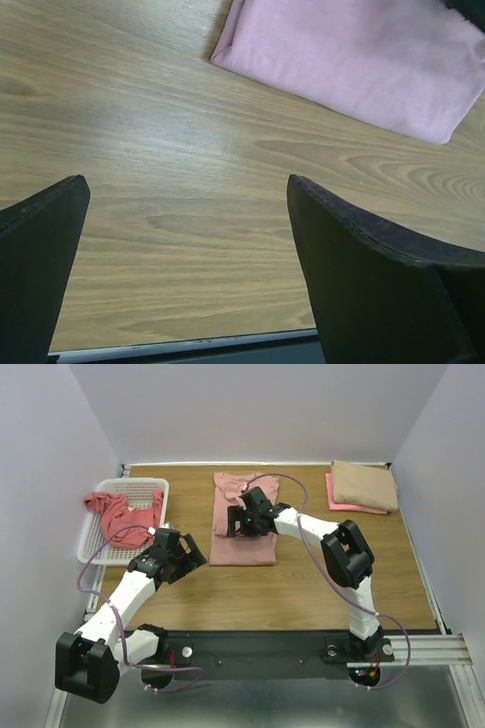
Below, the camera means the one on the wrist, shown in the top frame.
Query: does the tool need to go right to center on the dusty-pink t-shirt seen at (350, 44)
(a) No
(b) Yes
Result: b
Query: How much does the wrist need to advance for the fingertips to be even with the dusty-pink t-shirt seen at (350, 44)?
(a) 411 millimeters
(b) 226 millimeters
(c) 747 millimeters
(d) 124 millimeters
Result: d
